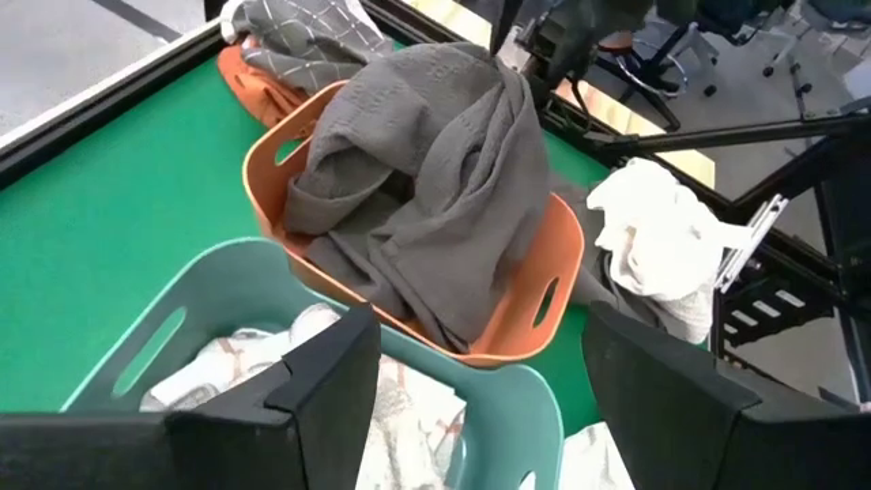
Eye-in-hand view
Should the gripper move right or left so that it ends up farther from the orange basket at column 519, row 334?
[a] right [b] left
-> b
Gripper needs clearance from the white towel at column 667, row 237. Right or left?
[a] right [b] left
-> b
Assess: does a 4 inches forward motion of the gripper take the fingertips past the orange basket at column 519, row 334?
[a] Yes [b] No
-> b
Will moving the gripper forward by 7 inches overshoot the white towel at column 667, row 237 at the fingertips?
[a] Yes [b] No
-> b
